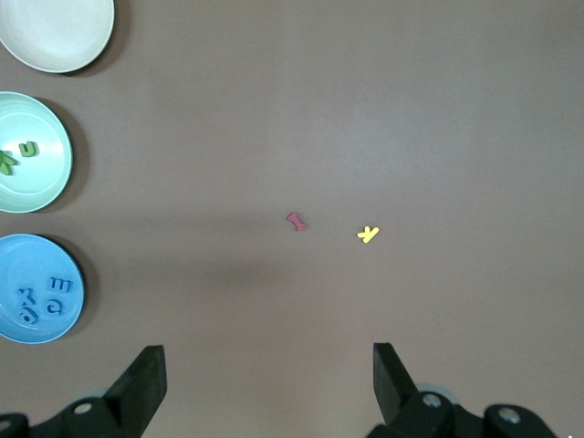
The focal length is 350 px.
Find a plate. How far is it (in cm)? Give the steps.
Location: (35, 145)
Endpoints: (36, 99), (36, 209)
Size in the image = 209 − 99 = 110 px
Actual size ≈ 18.1 cm
Depth = focal length × actual size / size in the image = 350 × 18.1 / 110 = 57.6 cm
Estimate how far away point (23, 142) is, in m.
0.596
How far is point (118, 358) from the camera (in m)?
0.659
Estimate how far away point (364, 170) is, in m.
0.600
